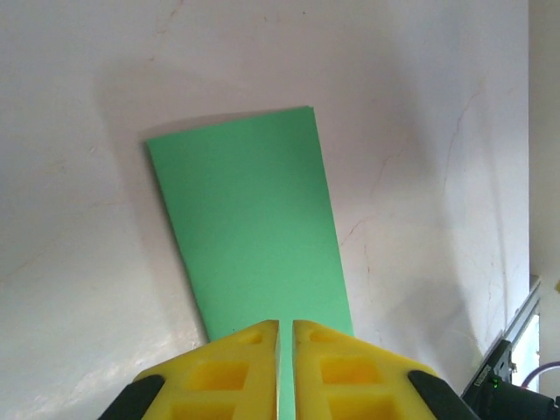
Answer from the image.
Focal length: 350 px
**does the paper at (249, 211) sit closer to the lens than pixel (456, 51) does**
yes

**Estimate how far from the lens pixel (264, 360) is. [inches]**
approximately 2.7 in

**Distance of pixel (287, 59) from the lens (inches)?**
approximately 6.9 in

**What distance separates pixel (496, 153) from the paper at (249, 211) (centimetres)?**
approximately 37.8 cm

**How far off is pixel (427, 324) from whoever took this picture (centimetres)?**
approximately 30.5 cm

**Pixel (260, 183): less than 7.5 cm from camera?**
no

